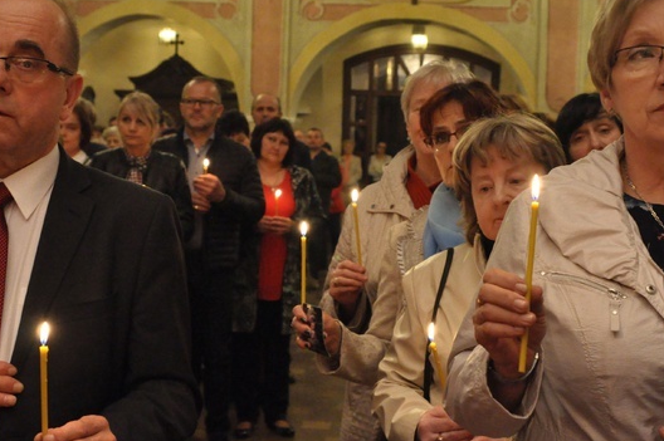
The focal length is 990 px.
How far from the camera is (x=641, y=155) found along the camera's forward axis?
1941mm

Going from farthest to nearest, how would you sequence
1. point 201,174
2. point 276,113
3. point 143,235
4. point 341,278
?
1. point 276,113
2. point 201,174
3. point 341,278
4. point 143,235

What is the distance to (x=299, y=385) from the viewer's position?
7.46 metres

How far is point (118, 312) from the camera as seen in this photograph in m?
2.01

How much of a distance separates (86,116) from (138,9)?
996 cm

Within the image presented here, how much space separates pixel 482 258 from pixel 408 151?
1030mm

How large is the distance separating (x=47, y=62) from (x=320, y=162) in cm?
923

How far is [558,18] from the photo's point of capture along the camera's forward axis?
14.9 metres

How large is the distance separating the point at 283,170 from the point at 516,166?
13.3 feet

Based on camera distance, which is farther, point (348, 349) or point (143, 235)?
point (348, 349)

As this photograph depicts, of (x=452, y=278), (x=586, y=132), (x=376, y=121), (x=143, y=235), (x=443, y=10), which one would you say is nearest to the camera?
(x=143, y=235)

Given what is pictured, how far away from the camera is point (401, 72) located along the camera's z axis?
17.7 m

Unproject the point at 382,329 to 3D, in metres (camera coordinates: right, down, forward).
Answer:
(0.15, 0.33, 2.95)

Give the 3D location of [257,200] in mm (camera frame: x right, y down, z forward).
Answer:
(-437, -117, 5748)

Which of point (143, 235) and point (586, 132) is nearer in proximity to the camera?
point (143, 235)

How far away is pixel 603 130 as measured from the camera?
3660 millimetres

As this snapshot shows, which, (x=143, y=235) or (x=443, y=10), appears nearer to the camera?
(x=143, y=235)

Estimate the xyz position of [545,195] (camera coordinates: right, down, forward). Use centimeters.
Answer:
(41, -5, 190)

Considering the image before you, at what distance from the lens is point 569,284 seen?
1.78 m

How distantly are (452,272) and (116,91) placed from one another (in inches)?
628

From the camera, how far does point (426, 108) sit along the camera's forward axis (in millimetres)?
2963

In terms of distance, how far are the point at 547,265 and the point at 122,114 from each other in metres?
4.33

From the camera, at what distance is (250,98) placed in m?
15.2
